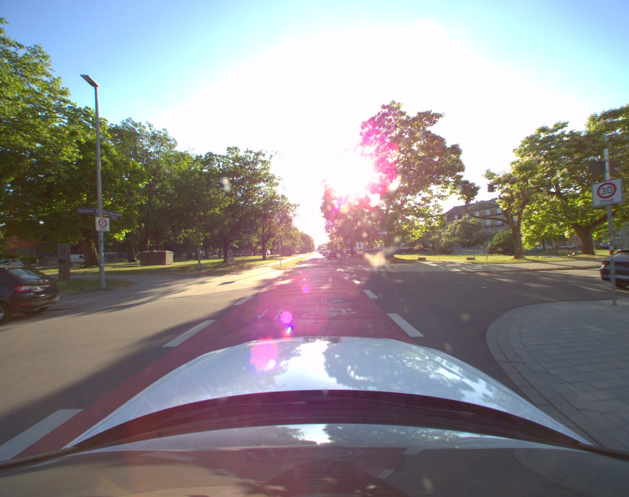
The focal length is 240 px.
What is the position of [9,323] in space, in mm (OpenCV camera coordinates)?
(-7586, 1858, 5777)

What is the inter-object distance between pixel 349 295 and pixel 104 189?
2249 centimetres

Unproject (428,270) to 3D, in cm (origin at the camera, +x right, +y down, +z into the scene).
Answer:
(729, 154, 1560)

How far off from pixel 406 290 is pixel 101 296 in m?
11.4

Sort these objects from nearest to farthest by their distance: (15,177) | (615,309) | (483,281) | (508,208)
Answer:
(615,309)
(483,281)
(15,177)
(508,208)

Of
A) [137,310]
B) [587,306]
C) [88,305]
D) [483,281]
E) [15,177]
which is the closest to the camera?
[587,306]

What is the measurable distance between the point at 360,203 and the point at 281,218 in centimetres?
1148

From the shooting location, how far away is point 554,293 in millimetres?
7481

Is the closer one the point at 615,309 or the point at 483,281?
the point at 615,309

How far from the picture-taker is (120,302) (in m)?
8.17

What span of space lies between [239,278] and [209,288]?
10.2ft

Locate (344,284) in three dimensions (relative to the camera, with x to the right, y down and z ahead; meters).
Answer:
(1.10, 1.58, 10.13)

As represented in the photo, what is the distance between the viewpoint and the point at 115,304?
317 inches

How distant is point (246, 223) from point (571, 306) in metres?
24.8

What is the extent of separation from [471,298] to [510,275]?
708 centimetres

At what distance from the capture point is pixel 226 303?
707cm

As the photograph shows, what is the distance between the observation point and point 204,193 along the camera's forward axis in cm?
1617

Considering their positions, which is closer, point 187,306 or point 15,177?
point 187,306

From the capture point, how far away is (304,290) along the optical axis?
9.09 m

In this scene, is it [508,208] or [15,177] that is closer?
[15,177]

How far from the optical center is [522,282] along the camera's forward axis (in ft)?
31.2

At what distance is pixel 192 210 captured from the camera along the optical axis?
15913 millimetres

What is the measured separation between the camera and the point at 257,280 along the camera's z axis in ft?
43.9
